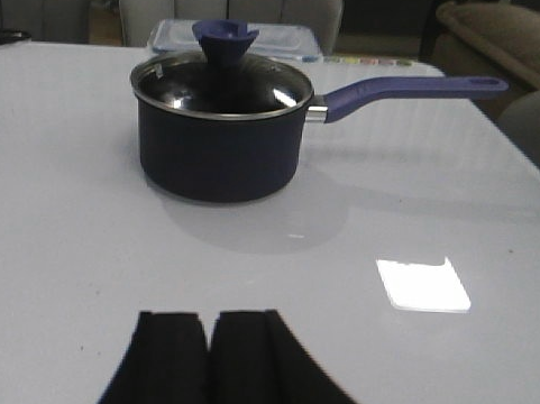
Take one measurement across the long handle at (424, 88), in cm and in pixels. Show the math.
Real size ~ 15.7 cm
Edge pixels: (324, 104), (495, 78)
Size in the image = sqrt((495 - 324)**2 + (104 - 78)**2) = 173 px
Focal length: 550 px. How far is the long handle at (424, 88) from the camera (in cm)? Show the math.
Depth = focal length * real size / size in the image = 550 * 15.7 / 173 = 49.9 cm
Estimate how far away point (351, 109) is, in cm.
52.7
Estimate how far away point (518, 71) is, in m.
1.246
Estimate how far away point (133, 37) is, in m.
1.206
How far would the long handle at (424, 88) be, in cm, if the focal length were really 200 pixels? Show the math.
Depth = focal length * real size / size in the image = 200 * 15.7 / 173 = 18.2 cm
